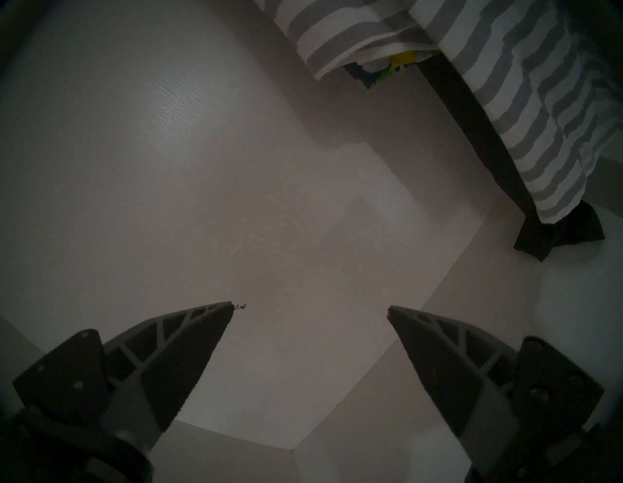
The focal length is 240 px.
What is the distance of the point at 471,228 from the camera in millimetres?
450

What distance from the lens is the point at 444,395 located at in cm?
6.9

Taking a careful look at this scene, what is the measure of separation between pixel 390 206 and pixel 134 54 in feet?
1.33

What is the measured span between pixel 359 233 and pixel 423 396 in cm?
28.9

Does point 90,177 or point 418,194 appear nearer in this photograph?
point 90,177

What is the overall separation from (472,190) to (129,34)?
1.930ft

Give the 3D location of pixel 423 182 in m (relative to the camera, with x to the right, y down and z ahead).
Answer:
(0.192, -0.096, 0.384)

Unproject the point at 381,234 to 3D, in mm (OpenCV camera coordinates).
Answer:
(118, -10, 385)

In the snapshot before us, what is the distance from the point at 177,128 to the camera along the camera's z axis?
0.846 feet

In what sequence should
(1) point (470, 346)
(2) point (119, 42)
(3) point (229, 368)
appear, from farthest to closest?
(3) point (229, 368) → (2) point (119, 42) → (1) point (470, 346)

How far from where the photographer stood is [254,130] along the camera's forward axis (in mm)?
286

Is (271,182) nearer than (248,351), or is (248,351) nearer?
(271,182)

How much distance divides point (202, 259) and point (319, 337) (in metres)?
0.23

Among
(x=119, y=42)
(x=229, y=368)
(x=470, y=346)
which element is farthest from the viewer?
(x=229, y=368)

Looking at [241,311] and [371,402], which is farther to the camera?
[371,402]

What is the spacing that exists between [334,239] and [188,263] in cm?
20.7

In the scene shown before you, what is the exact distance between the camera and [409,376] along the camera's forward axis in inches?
15.44

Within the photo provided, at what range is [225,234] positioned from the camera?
30.8 cm

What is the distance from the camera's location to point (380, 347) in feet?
1.48

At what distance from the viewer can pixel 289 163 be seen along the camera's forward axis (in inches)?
12.20

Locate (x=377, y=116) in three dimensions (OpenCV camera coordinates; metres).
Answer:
(0.099, -0.180, 0.330)

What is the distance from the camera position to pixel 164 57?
9.07 inches

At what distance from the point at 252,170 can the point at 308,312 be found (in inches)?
9.18
